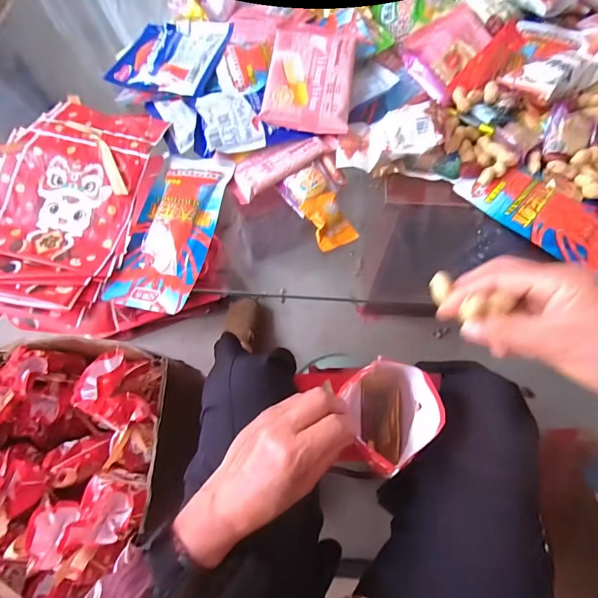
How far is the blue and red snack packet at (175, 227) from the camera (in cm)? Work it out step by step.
Edges: (214, 157), (139, 309)
Physical size ≈ 19.3 cm
Size in the image = sqrt((214 - 139)^2 + (309 - 157)^2) = 169 px
Focal length ≈ 360 px
Depth = focal length * physical size / size in the image = 360 * 19.3 / 169 = 41.1 cm
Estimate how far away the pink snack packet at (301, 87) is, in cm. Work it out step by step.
Edges: (315, 26), (315, 135)
Physical size ≈ 13.2 cm
Size in the image = 135 - 26 = 109 px
Depth = focal length * physical size / size in the image = 360 * 13.2 / 109 = 43.6 cm
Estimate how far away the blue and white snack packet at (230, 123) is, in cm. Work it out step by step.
Edges: (200, 126), (264, 127)
Physical size ≈ 7.8 cm
Size in the image = sqrt((264 - 200)^2 + (127 - 126)^2) = 64 px
Depth = focal length * physical size / size in the image = 360 * 7.8 / 64 = 43.9 cm
